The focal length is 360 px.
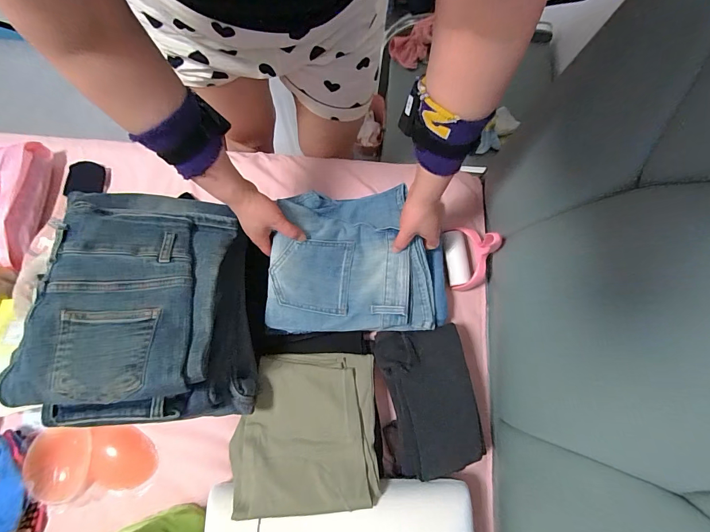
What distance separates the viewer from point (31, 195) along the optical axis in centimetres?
64.8

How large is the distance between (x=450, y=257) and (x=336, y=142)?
352 millimetres

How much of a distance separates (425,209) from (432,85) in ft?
0.586

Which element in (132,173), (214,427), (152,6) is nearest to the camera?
(152,6)

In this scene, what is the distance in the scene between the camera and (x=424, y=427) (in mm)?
550

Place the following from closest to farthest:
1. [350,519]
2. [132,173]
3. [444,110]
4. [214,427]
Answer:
[444,110] < [350,519] < [214,427] < [132,173]

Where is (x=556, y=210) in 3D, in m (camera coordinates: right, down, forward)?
(0.266, -0.073, 0.476)

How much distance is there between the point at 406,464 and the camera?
1.967 feet

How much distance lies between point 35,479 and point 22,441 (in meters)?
0.065

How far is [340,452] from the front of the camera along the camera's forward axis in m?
0.542

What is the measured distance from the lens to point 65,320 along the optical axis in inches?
17.44

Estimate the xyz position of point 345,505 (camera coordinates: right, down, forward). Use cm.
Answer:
(-1.3, 33.6, 51.1)

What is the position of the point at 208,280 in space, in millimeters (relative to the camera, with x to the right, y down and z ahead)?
(-204, 19, 501)

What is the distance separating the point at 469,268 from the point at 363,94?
1.225 ft

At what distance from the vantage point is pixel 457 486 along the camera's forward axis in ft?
1.828

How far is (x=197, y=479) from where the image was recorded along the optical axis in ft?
2.073

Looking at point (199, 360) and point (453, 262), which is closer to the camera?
point (199, 360)

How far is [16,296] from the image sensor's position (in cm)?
57.1

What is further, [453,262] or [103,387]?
[453,262]

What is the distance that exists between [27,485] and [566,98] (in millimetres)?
973

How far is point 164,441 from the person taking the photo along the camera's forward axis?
0.627 meters

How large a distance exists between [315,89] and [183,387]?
0.524 m
